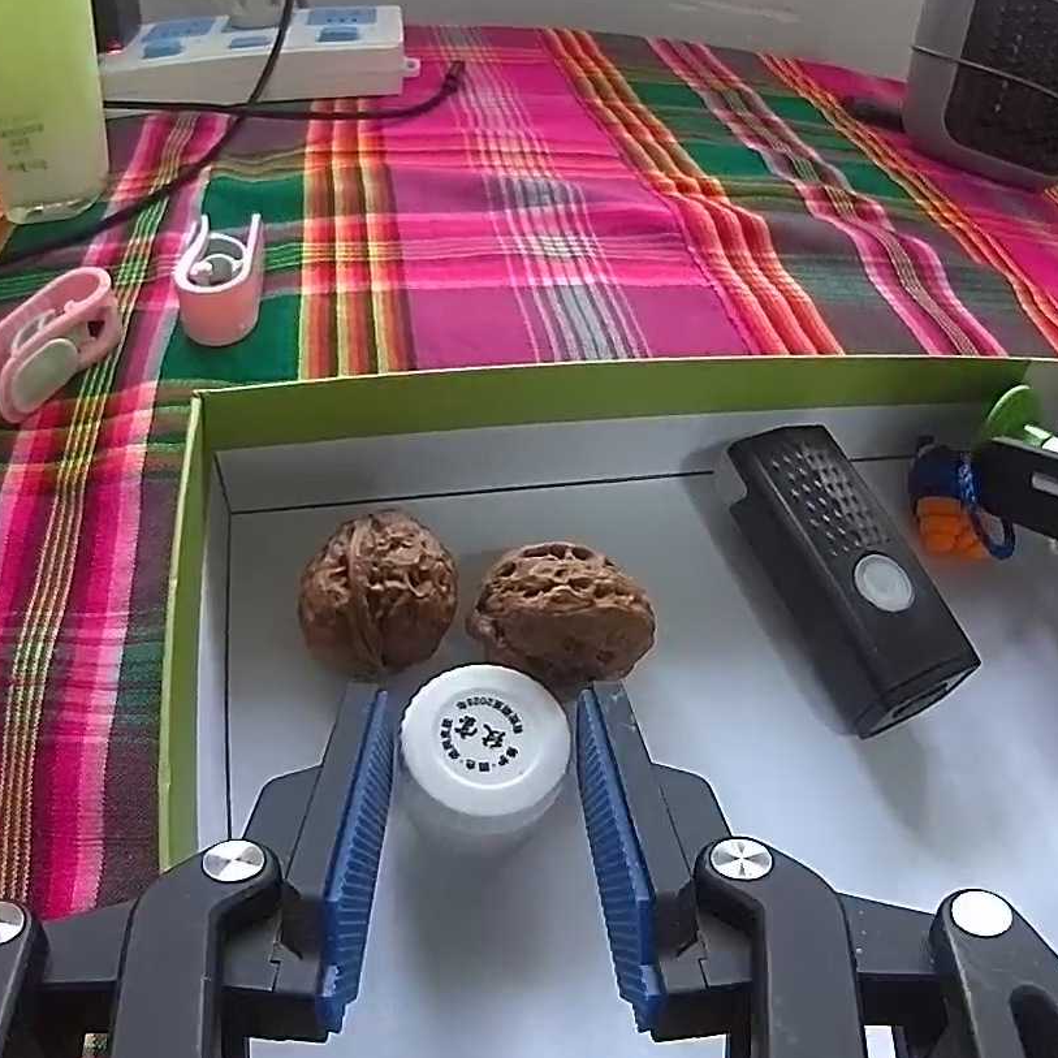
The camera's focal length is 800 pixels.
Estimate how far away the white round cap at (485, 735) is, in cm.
12.7
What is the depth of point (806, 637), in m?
0.15
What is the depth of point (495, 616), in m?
0.13
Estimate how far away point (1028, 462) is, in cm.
14.7
